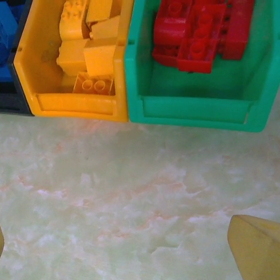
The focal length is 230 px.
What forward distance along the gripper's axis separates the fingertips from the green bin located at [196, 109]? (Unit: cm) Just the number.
12.9
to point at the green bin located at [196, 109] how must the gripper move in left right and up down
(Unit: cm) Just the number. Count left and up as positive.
[-7.6, +1.2]
